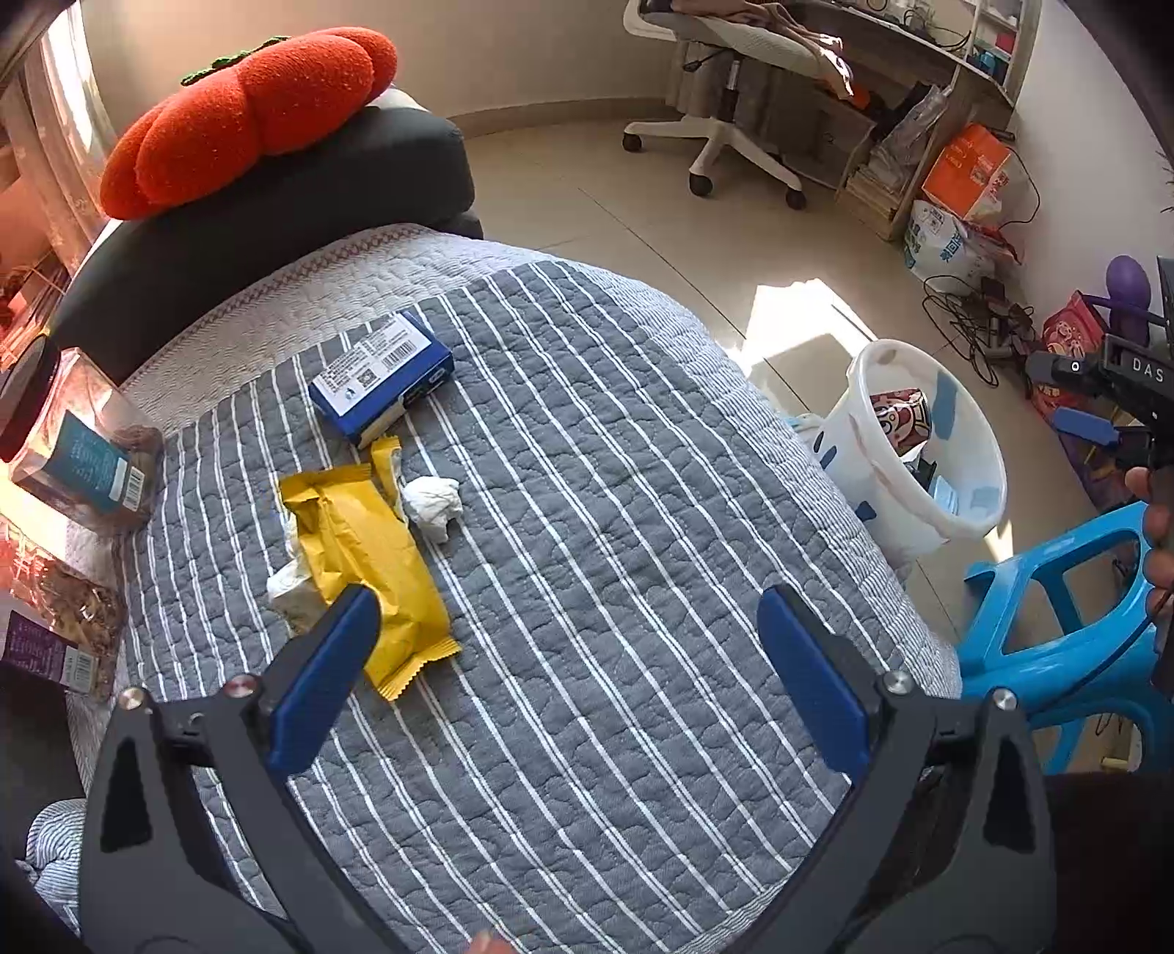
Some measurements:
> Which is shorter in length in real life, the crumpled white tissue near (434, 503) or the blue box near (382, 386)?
The crumpled white tissue
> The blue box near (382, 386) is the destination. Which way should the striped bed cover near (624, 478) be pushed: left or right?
Left
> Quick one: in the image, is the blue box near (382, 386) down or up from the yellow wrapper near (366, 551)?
Up
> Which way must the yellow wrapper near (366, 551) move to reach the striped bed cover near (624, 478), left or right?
Right
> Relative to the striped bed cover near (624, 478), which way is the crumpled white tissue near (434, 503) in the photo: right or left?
Left
